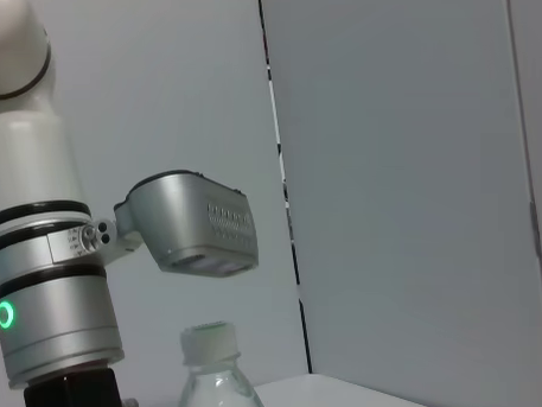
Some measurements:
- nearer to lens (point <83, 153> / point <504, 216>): point <504, 216>
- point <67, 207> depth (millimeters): 369
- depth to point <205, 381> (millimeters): 400
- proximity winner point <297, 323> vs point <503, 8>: point <503, 8>
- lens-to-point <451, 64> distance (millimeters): 691
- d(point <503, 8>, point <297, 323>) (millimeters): 510
